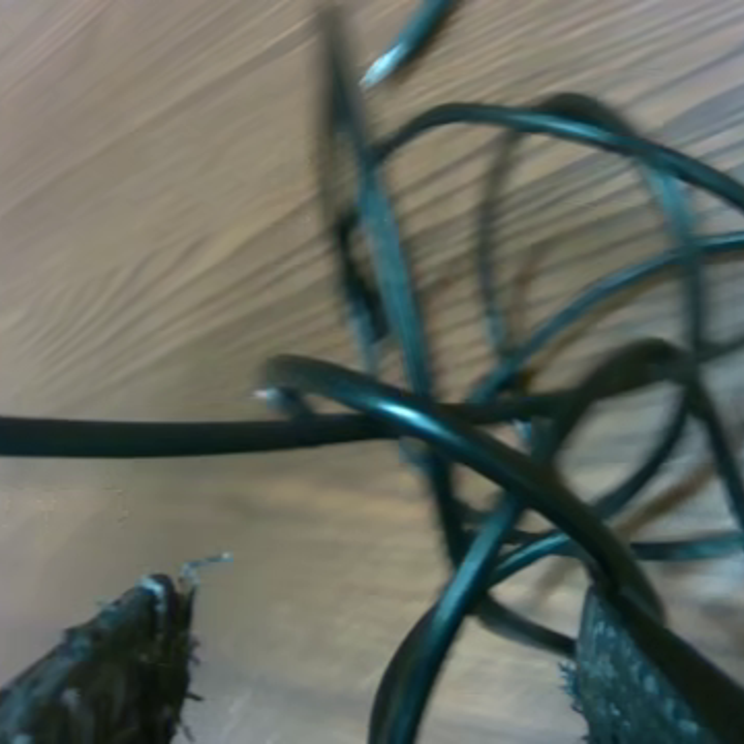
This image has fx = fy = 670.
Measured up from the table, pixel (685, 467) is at 0.0 centimeters.
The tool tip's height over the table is 10.6 centimeters.
